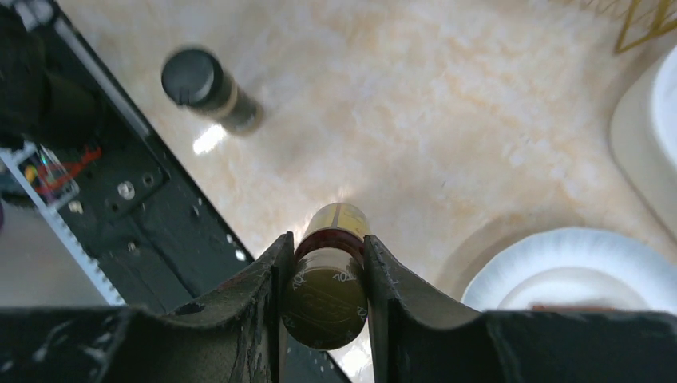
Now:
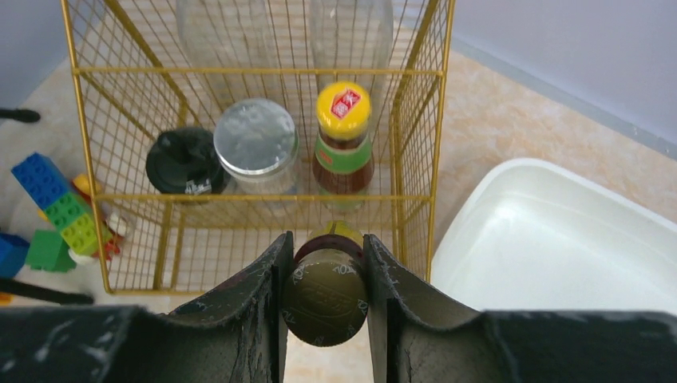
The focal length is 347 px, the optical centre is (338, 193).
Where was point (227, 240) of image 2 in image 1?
out of view
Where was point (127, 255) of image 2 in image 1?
out of view
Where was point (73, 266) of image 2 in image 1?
out of view
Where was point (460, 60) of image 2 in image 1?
out of view
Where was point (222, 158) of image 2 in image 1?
out of view
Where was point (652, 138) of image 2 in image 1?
out of view
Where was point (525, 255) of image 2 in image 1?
out of view
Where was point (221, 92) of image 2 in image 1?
out of view
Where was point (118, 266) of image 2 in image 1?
out of view
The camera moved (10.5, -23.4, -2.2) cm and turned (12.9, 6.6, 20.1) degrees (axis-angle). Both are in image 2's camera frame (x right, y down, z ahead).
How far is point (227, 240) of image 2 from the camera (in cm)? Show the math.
In image 1: out of view, so can't triangulate
Depth ≈ 40.1 cm
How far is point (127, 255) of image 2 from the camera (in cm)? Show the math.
In image 1: out of view, so can't triangulate
Depth ≈ 39.3 cm
